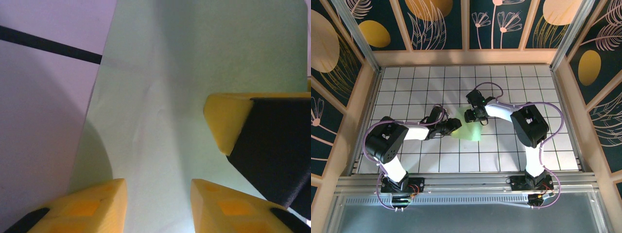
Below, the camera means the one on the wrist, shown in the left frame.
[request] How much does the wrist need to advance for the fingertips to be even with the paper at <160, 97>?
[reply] approximately 3.5 cm
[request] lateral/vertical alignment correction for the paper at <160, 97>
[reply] right: 0.2 cm, then up: 3.4 cm
